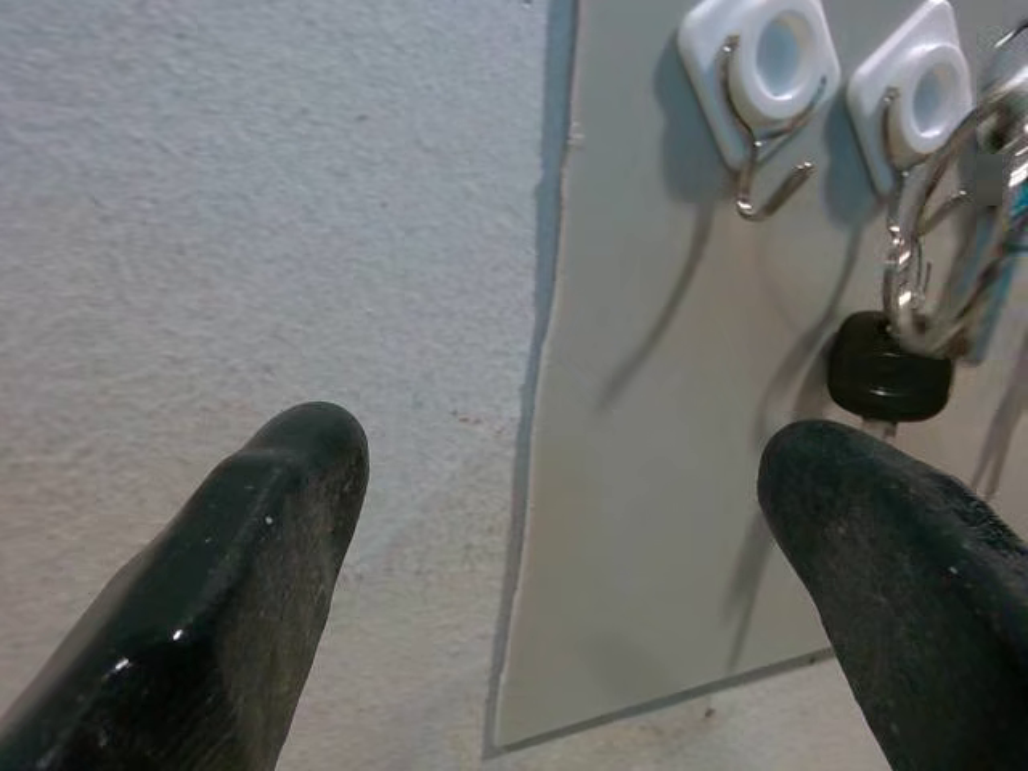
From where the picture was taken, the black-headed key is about 20 cm away.
